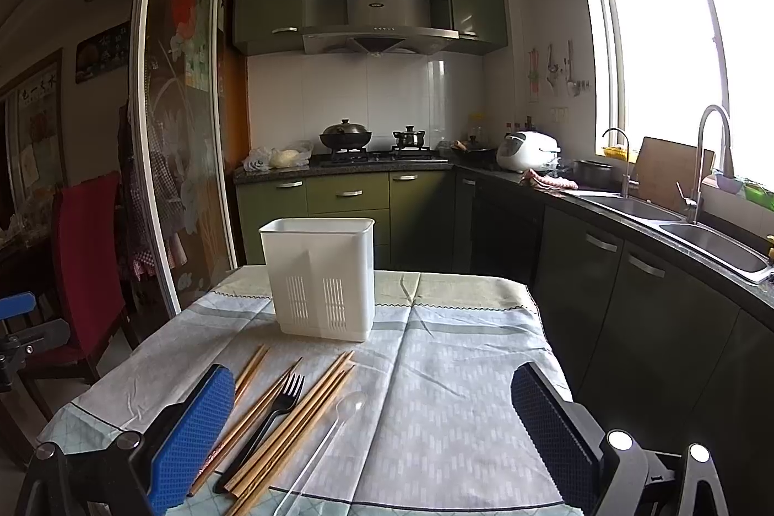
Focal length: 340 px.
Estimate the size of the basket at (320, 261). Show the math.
Actual size ≈ 16.4 cm
Opposite edges: (316, 218), (317, 336)
Size in pixels = sqrt((317 - 316)^2 + (336 - 218)^2) = 118 px
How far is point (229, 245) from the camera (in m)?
1.715
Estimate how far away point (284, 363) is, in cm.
42.2
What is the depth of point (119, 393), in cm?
34.4
